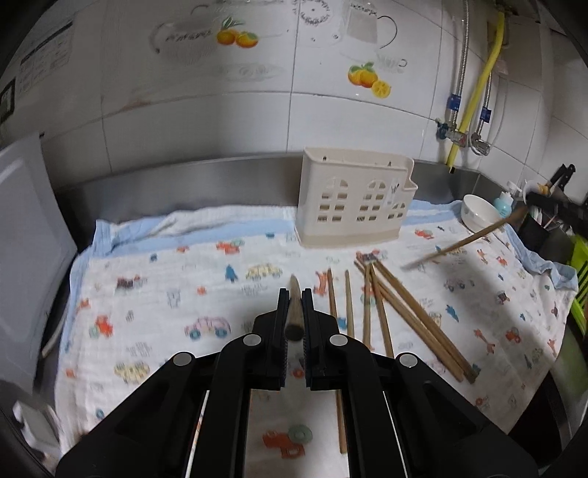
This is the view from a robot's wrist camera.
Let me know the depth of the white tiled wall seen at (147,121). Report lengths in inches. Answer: 10.7 in
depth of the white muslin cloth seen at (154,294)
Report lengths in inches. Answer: 9.9 in
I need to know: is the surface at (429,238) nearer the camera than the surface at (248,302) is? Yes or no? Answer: no
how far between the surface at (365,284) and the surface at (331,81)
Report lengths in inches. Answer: 13.2 in
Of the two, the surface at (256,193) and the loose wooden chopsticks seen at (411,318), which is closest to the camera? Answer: the loose wooden chopsticks seen at (411,318)
